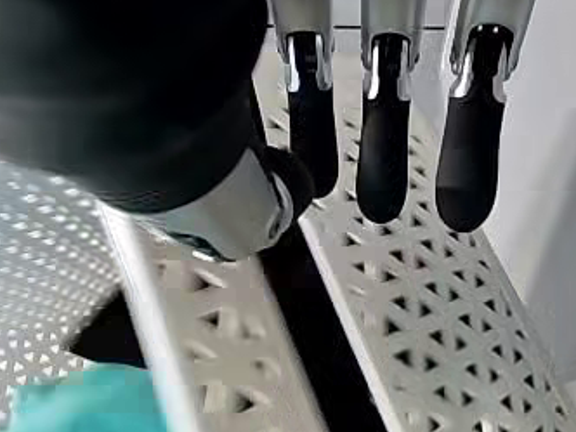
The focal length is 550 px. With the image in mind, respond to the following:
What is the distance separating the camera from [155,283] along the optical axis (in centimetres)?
12.5

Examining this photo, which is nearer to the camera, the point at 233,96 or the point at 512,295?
the point at 233,96

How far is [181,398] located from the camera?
117 millimetres

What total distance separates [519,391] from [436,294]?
4.4 centimetres

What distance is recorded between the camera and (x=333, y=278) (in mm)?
149

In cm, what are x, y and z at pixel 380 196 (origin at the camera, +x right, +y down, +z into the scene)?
(2.5, -0.5, 14.2)

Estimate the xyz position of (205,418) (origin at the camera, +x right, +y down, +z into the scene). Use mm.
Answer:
(-16, 41, 116)

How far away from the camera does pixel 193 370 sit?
0.120 m

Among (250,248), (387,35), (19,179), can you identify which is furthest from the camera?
(19,179)

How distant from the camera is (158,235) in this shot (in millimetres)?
114

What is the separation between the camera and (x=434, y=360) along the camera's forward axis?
15.1cm

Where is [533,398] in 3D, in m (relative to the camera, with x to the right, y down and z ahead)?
(0.079, 0.058, 0.170)

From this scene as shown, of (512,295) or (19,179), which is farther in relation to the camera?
(19,179)

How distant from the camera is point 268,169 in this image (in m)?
0.093

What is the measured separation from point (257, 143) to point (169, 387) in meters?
0.060

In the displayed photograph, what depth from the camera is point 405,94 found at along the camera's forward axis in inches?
5.72

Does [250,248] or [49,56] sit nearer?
[49,56]

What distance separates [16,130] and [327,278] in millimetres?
97

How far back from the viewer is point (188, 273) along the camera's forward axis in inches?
5.14

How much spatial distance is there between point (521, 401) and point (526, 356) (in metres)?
0.015

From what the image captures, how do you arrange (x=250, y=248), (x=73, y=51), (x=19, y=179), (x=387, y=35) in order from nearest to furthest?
(x=73, y=51) → (x=250, y=248) → (x=387, y=35) → (x=19, y=179)

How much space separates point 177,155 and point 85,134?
10 mm

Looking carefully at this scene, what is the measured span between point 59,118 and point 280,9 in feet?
0.277
